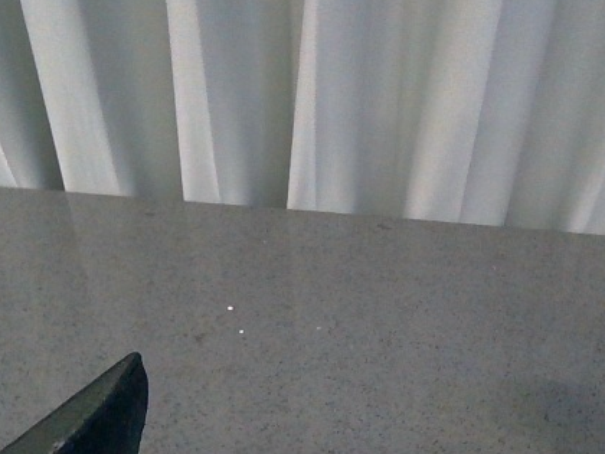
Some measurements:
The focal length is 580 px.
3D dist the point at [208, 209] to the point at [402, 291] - 28 cm
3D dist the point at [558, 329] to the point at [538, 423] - 12 cm
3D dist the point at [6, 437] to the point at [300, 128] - 41 cm
